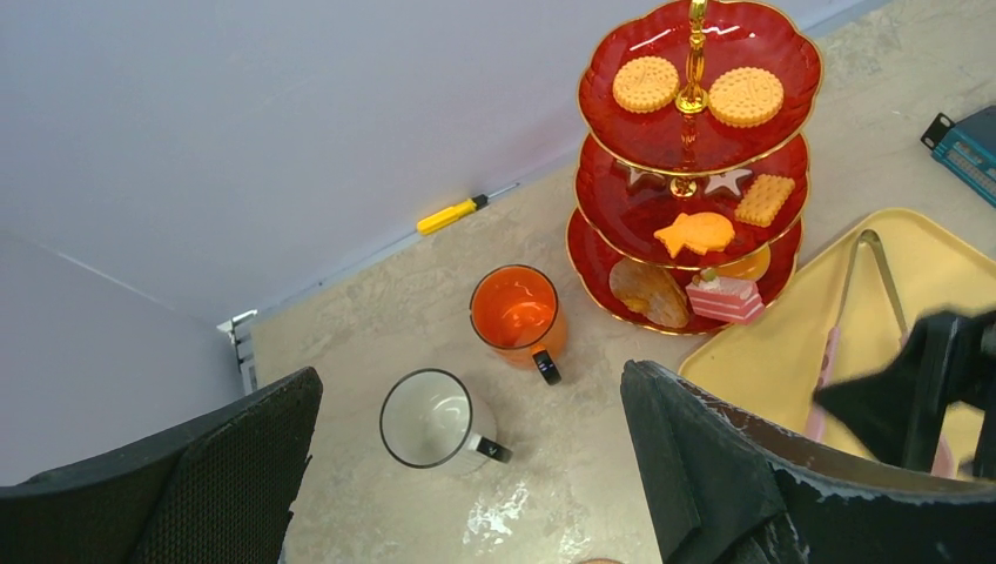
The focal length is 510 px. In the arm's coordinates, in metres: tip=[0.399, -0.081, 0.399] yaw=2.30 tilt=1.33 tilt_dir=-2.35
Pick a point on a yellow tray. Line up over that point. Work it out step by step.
Yellow tray: pixel (755, 364)
Going straight down, the gripper lands at: (595, 497)
Error right in the picture ≈ 0.164 m
Error up in the picture ≈ 0.115 m
Picture right, in the arm's axes = (cos(yaw), sin(yaw)) = (cos(2.30), sin(2.30)) = (-0.666, 0.746)
Picture up, in the arm's axes = (-sin(yaw), cos(yaw)) = (-0.746, -0.666)
Move = error right × picture right + error up × picture up = 0.164 × (-0.666, 0.746) + 0.115 × (-0.746, -0.666) = (-0.195, 0.046) m
Target = tip + move = (0.399, -0.081) + (-0.195, 0.046) = (0.204, -0.035) m
Length of the move = √((-0.195)² + 0.046²) = 0.200 m
Lined up to begin with (within 0.02 m)? 0.200 ≥ 0.02, so no
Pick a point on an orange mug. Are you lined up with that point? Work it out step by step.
Orange mug: pixel (517, 317)
Going straight down, the gripper lands at: (595, 497)
Error right in the picture ≈ -0.069 m
Error up in the picture ≈ 0.184 m
Picture right, in the arm's axes = (cos(yaw), sin(yaw)) = (cos(2.30), sin(2.30)) = (-0.666, 0.746)
Picture up, in the arm's axes = (-sin(yaw), cos(yaw)) = (-0.746, -0.666)
Move = error right × picture right + error up × picture up = -0.069 × (-0.666, 0.746) + 0.184 × (-0.746, -0.666) = (-0.091, -0.174) m
Target = tip + move = (0.399, -0.081) + (-0.091, -0.174) = (0.308, -0.255) m
Length of the move = √((-0.091)² + (-0.174)²) = 0.196 m
Lined up (within 0.02 m)? 0.196 ≥ 0.02, so no
